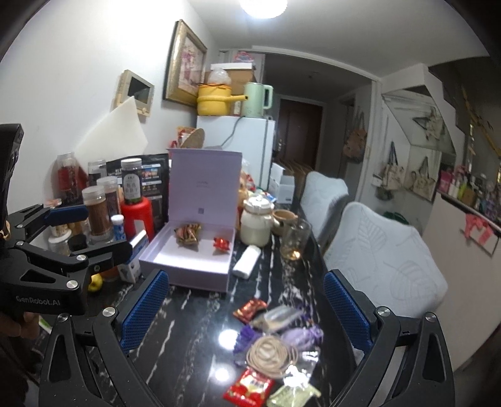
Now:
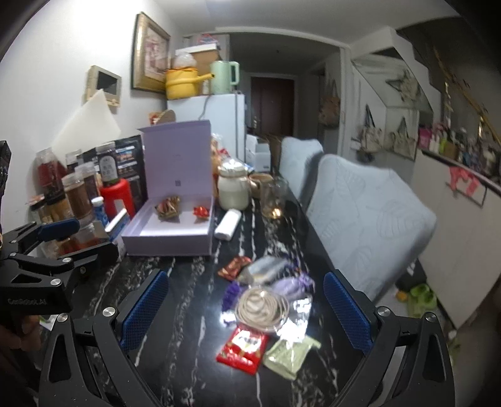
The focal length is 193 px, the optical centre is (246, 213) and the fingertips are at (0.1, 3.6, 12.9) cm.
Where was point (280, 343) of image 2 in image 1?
[284, 389]
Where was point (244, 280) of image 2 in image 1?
[257, 325]
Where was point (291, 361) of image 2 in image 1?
[291, 405]
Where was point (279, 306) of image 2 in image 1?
[288, 356]
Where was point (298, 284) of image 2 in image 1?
[309, 336]
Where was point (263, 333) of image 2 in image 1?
[270, 378]
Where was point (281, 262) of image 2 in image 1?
[295, 312]
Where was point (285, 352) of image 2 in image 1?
[287, 397]
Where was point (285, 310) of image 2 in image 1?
[294, 359]
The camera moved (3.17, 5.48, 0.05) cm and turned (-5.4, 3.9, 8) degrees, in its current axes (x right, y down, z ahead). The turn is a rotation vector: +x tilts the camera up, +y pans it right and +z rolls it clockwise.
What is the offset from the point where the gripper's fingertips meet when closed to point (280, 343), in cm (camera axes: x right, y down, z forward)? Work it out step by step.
Same point in image 1: (284, 389)
Lens distortion: too large to triangulate
Estimated depth ≈ 23.3 cm
Right of the camera ≈ 4.9 cm
Down from the camera ≈ 19.0 cm
Offset = (right, down, depth) - fingertips = (4.9, 19.0, 23.3) - (0.1, 3.6, 12.9) = (4.8, 15.4, 10.4) cm
If I closed now, would that point be between the fingertips? no
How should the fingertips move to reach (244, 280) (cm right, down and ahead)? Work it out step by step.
Same point in image 1: (257, 325)
Lens distortion: too large to triangulate
Estimated depth ≈ 35.0 cm
Right of the camera ≈ -0.4 cm
Down from the camera ≈ 12.7 cm
Offset = (right, down, depth) - fingertips = (-0.4, 12.7, 35.0) - (0.1, 3.6, 12.9) = (-0.5, 9.1, 22.1) cm
If I closed now, would that point be between the fingertips? no
